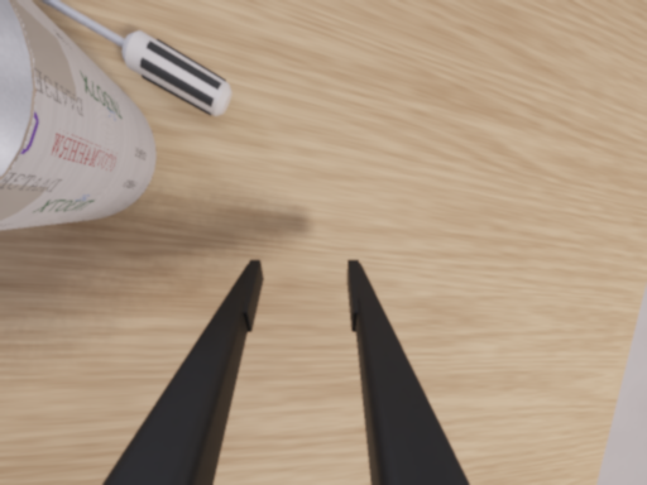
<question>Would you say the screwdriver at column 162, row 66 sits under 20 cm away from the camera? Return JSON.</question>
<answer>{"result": true}</answer>
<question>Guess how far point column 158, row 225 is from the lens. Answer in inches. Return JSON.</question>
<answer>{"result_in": 6.6}</answer>
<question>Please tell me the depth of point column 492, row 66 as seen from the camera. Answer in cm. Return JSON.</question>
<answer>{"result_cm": 21.6}</answer>
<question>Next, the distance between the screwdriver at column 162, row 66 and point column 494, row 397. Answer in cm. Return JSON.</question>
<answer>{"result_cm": 33.9}</answer>
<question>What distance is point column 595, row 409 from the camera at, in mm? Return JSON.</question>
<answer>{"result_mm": 303}</answer>
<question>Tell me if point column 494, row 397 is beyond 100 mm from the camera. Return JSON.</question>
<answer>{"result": true}</answer>
